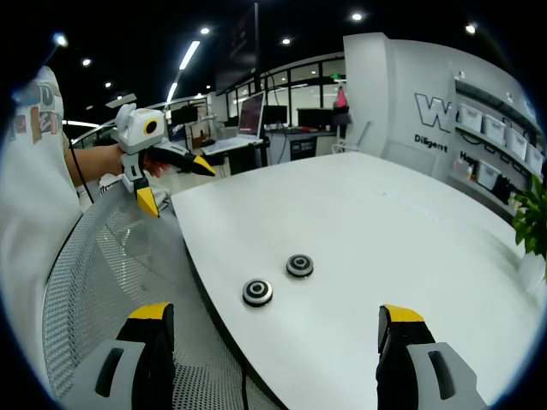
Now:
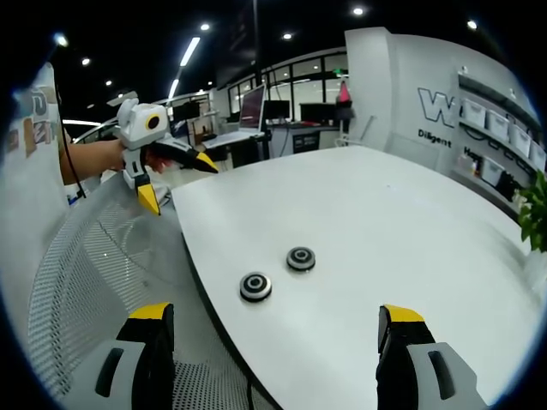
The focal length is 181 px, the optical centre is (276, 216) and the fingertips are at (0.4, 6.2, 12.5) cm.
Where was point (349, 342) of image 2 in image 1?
[347, 346]
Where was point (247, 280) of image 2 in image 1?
[249, 286]
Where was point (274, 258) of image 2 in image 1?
[274, 265]
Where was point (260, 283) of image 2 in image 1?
[261, 289]
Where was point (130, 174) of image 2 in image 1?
[129, 178]
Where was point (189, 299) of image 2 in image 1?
[191, 303]
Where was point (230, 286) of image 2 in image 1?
[232, 291]
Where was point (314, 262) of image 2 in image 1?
[312, 268]
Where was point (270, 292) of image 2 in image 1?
[271, 297]
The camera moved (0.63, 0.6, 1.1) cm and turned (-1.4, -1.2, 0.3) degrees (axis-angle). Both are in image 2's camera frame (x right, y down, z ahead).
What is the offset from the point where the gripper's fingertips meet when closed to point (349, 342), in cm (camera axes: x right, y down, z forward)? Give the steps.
In image 1: (347, 346)
Lens distortion: too large to triangulate
Depth ≈ 15.9 cm
Right of the camera ≈ 8.4 cm
Down from the camera ≈ 14.5 cm
From the fingertips = (right, down, depth) − fingertips = (8.4, 14.5, 15.9) − (0.4, 6.2, 12.5) = (8.0, 8.3, 3.4) cm
Between the fingers? no
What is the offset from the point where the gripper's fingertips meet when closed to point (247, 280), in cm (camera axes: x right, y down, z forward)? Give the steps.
In image 1: (249, 286)
Lens distortion: small
Corrected for the turn = (249, 286) rotated by (1.4, 1.2, -0.3) degrees = (253, 281)
Parallax in x = 253 − 247 = 6 px, too small to triangulate
Depth ≈ 22.7 cm
Right of the camera ≈ -3.9 cm
Down from the camera ≈ 8.5 cm
From the fingertips = (right, down, depth) − fingertips = (-3.9, 8.5, 22.7) − (0.4, 6.2, 12.5) = (-4.3, 2.3, 10.2) cm
Between the fingers? no
